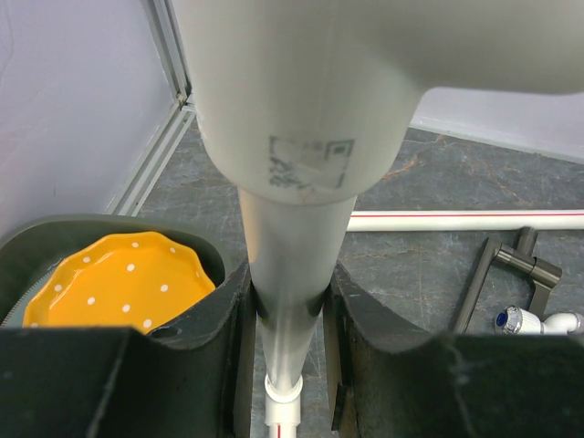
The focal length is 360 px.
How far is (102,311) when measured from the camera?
1.189 feet

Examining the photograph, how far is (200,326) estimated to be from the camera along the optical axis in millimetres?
79

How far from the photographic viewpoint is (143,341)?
4.0cm

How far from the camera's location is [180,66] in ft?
1.876

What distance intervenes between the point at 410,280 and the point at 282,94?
1.314 feet

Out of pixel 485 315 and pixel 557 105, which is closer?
pixel 485 315

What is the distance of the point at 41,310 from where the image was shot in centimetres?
35.8

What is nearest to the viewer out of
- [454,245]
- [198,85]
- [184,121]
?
[198,85]

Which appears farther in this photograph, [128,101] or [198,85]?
[128,101]

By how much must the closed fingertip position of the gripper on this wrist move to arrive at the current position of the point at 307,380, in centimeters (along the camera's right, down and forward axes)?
(1.3, 14.2, 21.2)

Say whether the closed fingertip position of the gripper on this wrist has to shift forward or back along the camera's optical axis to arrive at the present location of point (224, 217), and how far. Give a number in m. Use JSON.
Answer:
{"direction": "forward", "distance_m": 0.308}

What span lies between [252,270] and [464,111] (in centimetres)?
52.7

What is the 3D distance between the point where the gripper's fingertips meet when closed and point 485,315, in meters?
0.342

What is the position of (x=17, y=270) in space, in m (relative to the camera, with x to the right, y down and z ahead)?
(-0.297, 0.052, 0.376)

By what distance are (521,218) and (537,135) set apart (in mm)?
176

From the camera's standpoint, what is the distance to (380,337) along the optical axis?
2.87 inches

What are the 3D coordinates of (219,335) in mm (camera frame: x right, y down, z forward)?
(-17, 25, 77)

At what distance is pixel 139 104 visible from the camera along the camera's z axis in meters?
0.534

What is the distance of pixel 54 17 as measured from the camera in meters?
0.364

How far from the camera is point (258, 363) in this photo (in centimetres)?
36.6

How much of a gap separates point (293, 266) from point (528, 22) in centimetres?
7.2

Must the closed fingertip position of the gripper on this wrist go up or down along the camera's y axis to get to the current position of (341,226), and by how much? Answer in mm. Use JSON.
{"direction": "up", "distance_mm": 17}

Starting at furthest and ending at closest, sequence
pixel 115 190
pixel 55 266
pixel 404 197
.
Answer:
pixel 115 190, pixel 404 197, pixel 55 266

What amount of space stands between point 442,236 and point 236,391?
1.331 feet

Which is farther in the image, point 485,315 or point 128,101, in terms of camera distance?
point 128,101

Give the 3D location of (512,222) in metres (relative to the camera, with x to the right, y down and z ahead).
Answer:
(0.266, 0.001, 0.439)

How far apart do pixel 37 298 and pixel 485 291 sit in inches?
19.16
